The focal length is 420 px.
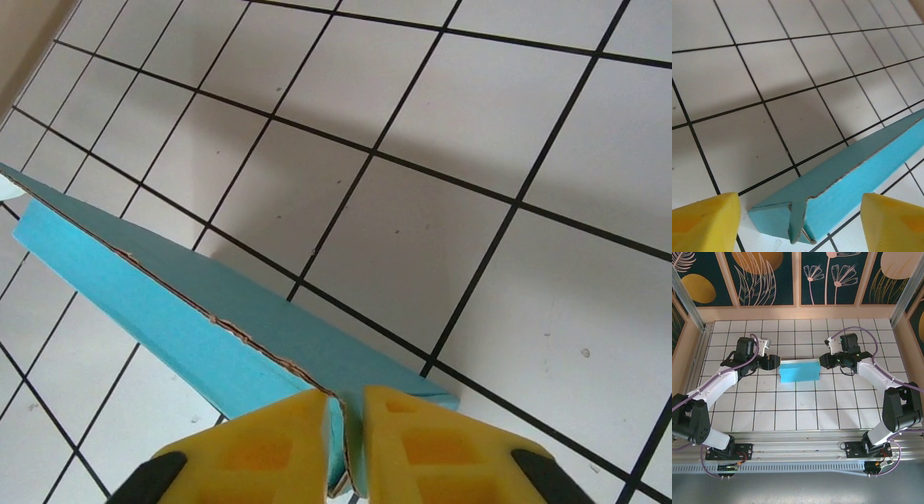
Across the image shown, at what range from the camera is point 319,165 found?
0.298 meters

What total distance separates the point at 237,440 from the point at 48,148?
0.520m

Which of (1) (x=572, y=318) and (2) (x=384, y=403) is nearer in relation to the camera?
(2) (x=384, y=403)

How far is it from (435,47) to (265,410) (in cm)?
28.4

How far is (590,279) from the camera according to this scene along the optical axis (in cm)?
20.7

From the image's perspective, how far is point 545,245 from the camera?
0.723 ft

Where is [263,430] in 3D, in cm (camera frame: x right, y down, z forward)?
(-1.3, 3.0, 7.1)

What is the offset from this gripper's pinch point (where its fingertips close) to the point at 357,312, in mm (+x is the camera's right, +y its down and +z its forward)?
(11, 0, 161)

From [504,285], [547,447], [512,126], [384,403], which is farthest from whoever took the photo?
[512,126]

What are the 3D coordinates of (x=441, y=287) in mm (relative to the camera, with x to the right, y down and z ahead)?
(60, 18, 237)

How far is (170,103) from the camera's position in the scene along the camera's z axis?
39.2 centimetres

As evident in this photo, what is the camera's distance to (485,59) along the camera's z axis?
0.267m

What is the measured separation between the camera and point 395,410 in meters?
0.079

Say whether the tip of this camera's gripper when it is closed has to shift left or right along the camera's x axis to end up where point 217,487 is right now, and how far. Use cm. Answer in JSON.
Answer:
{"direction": "left", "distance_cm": 1.8}

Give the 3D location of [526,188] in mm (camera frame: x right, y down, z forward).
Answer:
(108, -38, 233)

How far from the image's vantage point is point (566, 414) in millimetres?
195

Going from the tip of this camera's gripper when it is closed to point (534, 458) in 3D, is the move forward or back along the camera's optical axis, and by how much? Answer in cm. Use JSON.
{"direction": "back", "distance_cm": 3.3}

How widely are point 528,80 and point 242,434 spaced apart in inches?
10.36

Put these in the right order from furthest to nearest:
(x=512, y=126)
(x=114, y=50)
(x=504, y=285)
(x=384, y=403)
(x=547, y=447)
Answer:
(x=114, y=50) > (x=512, y=126) > (x=504, y=285) > (x=547, y=447) > (x=384, y=403)

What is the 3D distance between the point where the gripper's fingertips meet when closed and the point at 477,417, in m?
0.145

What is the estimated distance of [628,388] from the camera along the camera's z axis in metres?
0.189

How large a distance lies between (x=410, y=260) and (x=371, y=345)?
0.056 meters

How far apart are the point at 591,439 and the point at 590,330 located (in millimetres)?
50

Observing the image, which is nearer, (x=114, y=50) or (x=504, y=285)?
(x=504, y=285)

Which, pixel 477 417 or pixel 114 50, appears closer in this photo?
pixel 477 417

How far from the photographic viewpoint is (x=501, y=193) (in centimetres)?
23.8

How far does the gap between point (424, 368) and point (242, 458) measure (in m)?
0.172
